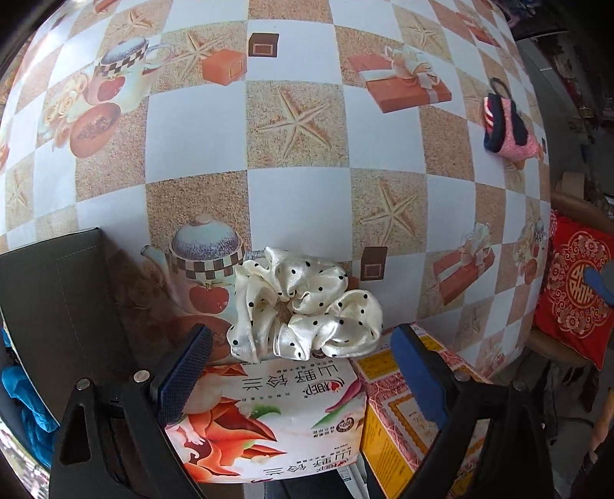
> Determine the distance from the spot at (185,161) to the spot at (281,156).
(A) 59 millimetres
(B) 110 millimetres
A
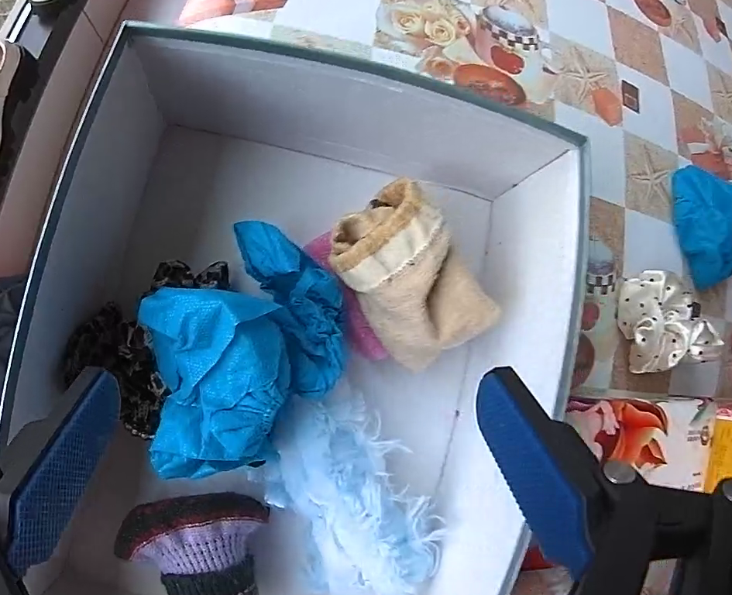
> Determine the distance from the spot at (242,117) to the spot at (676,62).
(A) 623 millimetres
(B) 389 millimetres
B
